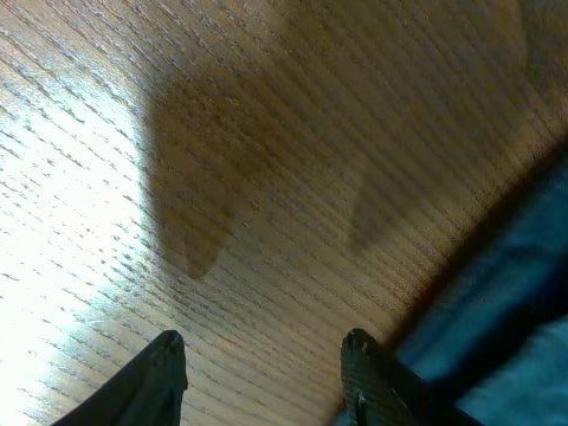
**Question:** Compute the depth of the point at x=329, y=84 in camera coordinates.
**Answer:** around 9.4 cm

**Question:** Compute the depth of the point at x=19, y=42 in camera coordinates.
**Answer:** around 7.8 cm

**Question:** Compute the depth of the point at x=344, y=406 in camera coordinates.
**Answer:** around 14.1 cm

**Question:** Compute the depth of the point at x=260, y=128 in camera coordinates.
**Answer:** around 9.5 cm

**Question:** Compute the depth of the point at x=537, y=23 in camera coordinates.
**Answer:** around 9.9 cm

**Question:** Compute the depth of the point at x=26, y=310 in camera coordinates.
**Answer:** around 10.2 cm

